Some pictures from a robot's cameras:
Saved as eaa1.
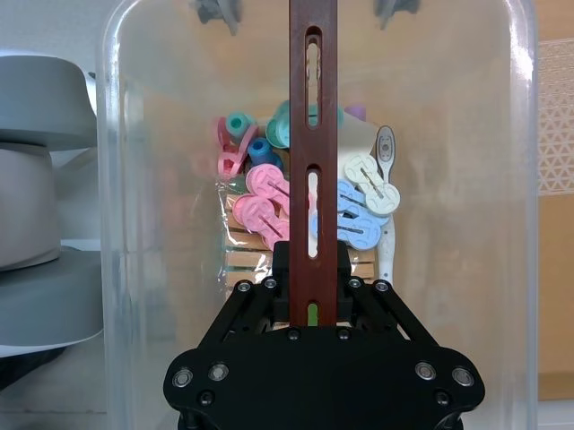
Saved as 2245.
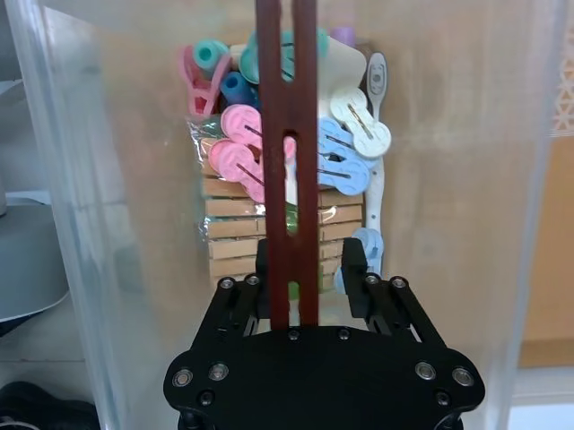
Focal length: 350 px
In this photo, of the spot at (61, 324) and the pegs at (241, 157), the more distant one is the spot at (61, 324).
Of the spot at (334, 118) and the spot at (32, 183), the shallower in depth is the spot at (334, 118).
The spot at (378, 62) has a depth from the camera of 0.25 meters.
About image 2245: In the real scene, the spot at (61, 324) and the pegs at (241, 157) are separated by 0.96 meters, point to point.
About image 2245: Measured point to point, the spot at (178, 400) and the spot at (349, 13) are 0.27 meters apart.
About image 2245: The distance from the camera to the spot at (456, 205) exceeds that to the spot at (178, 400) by 0.19 meters.
